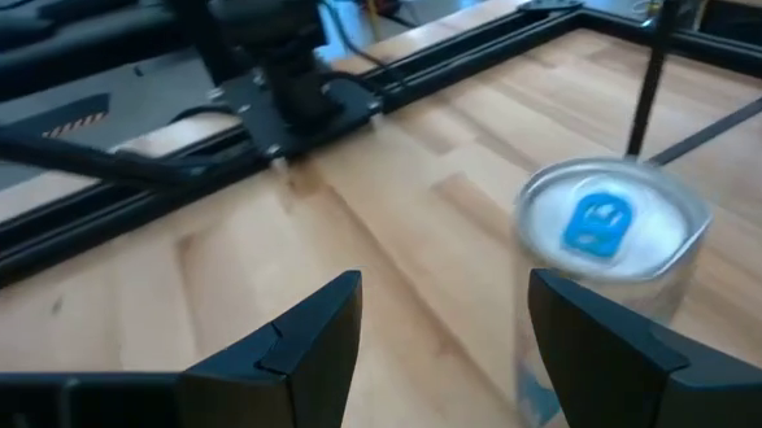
Q: Consider two claims. First: the can at (612,221) is farther from the lens than the thin black leg at (666,20). Second: the thin black leg at (666,20) is farther from the lens than the can at (612,221). Which one is wrong, the first claim or the second claim?
A: the first claim
Q: To bring the thin black leg at (666,20) within the gripper's grasp, should the gripper travel toward the camera image's right side?
A: yes
Q: If you had to nudge the thin black leg at (666,20) into the gripper's reach, which direction, left or right, in the camera frame would you nudge it?
A: left
Q: Which side of the image centre has room free of the can at (612,221), right or left?
A: left
Q: To grab the can at (612,221), should the gripper head left or right in the camera's view?
A: right
